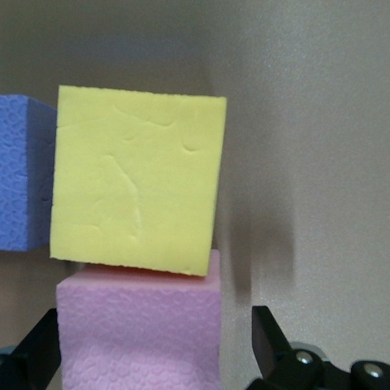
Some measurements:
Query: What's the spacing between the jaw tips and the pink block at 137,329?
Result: 5.2 cm
